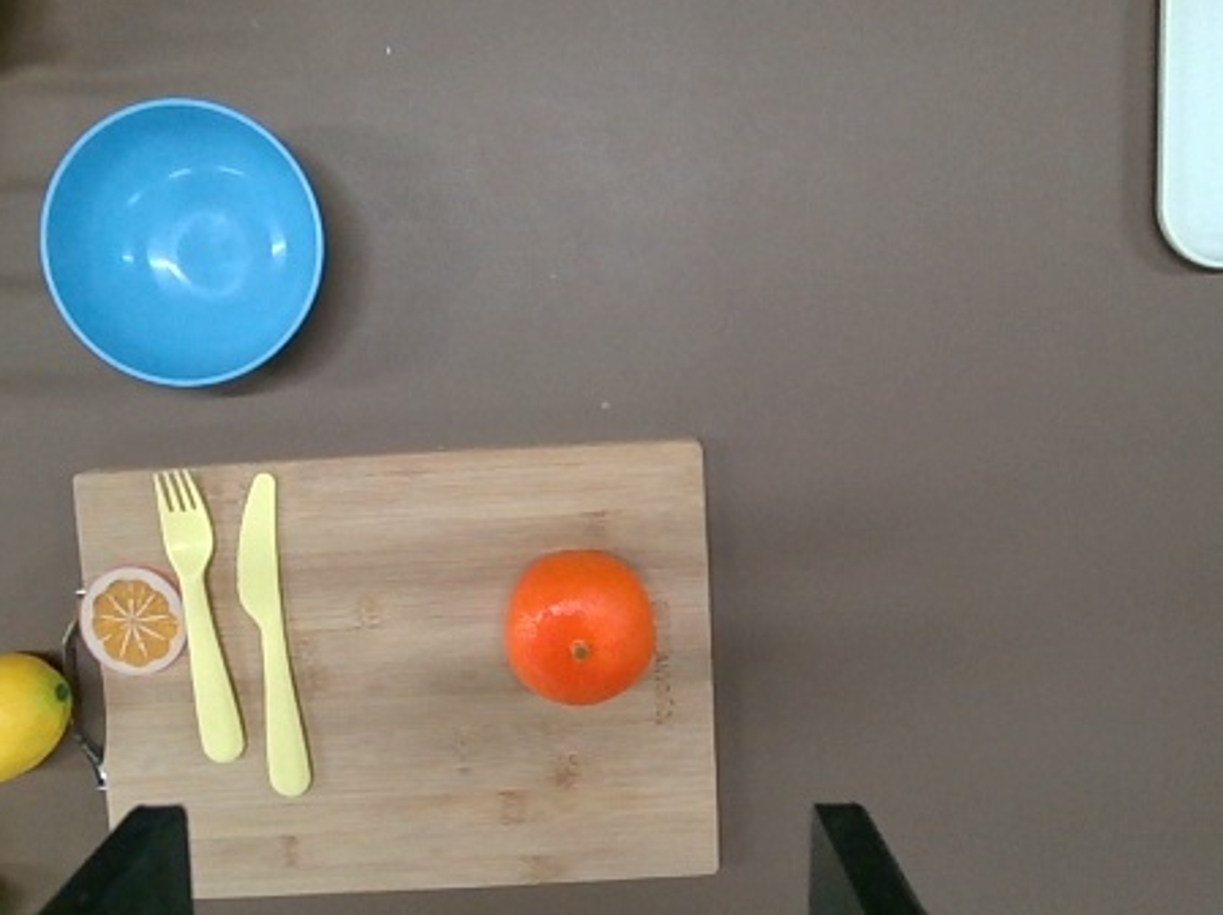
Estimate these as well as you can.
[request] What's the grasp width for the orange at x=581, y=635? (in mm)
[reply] 72 mm
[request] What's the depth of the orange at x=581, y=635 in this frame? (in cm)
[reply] 50 cm
